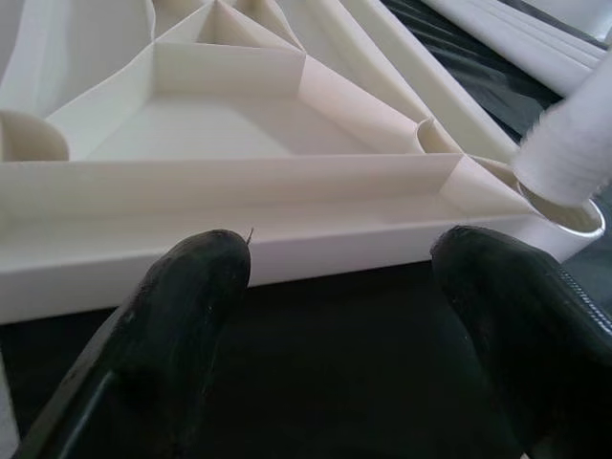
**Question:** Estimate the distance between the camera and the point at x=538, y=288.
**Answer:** 65 mm

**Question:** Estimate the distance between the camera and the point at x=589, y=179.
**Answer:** 207 mm

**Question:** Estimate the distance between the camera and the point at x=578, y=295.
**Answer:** 62 mm

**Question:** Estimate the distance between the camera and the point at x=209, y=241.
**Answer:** 85 mm

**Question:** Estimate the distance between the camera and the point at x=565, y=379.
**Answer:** 59 mm

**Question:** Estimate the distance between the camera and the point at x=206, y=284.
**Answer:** 74 mm

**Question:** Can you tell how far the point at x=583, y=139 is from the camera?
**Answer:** 196 mm

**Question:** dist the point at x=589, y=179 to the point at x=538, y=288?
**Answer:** 184 mm

